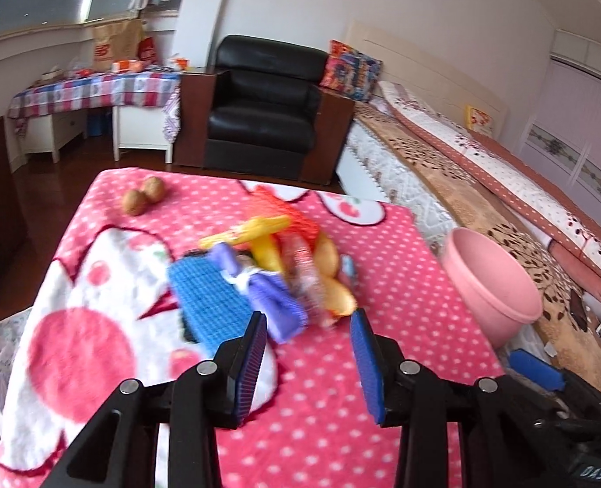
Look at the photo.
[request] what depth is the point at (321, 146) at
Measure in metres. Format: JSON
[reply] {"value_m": 1.4}
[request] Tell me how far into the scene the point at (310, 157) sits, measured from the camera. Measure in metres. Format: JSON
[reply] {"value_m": 1.4}
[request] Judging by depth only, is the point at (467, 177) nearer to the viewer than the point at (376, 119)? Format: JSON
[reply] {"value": true}
